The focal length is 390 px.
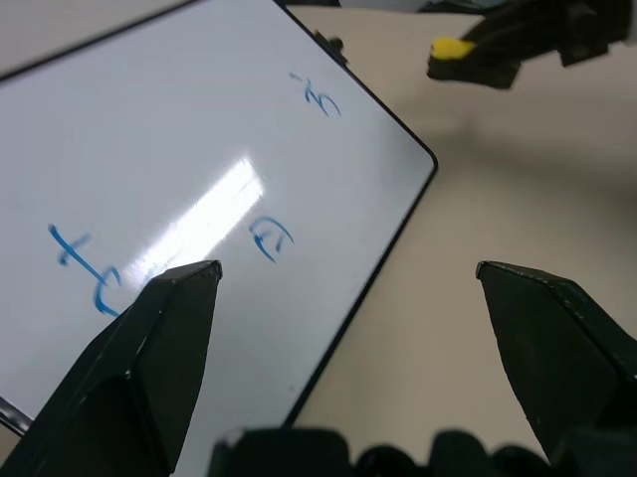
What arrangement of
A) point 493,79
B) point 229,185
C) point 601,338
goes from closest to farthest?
point 601,338 → point 229,185 → point 493,79

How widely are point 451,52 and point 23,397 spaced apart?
0.33 metres

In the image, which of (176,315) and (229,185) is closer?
(176,315)

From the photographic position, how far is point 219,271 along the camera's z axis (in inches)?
4.33

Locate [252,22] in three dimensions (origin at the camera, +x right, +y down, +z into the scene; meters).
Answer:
(-0.047, -0.156, 0.277)

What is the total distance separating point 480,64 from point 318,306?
0.22 meters

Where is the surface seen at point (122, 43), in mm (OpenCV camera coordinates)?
(-113, -114, 225)

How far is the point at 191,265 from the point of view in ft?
0.32

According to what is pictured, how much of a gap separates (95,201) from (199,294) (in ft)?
0.42

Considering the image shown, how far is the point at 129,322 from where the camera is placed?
67mm

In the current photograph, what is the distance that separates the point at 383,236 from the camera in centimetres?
26.4

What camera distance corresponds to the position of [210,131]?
0.748 ft

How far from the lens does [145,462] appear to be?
0.216 ft

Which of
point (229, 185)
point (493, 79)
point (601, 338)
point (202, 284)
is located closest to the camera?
point (601, 338)

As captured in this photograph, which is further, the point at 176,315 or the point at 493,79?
the point at 493,79

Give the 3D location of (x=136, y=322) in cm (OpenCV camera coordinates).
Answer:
(-3.1, 1.4, 6.6)

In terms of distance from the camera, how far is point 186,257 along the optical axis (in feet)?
0.64

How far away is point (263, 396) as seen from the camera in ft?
0.62

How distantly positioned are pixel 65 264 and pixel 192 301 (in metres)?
0.12

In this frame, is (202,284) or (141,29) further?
(141,29)

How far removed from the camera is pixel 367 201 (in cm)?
26.9

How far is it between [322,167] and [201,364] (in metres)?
0.19

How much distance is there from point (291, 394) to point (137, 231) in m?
0.11
